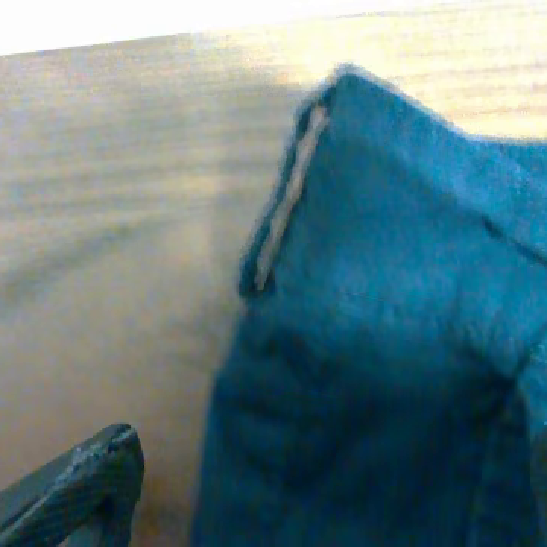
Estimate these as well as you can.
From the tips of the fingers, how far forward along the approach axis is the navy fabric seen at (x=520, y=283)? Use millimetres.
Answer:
31 millimetres
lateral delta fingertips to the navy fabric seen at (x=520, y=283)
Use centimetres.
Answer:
4.3 centimetres to the right
